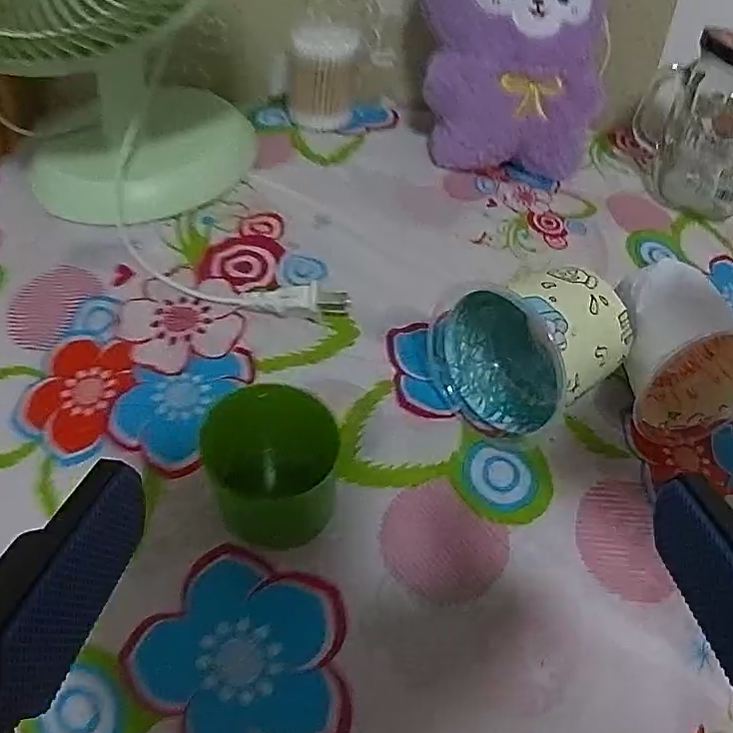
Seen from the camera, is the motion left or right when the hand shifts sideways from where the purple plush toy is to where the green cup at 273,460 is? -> left
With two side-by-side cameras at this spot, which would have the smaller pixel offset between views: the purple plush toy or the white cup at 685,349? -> the purple plush toy
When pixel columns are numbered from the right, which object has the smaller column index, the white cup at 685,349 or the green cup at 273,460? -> the white cup
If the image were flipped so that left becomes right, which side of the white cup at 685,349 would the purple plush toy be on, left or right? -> right
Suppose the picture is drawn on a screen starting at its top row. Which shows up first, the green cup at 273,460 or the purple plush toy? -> the purple plush toy
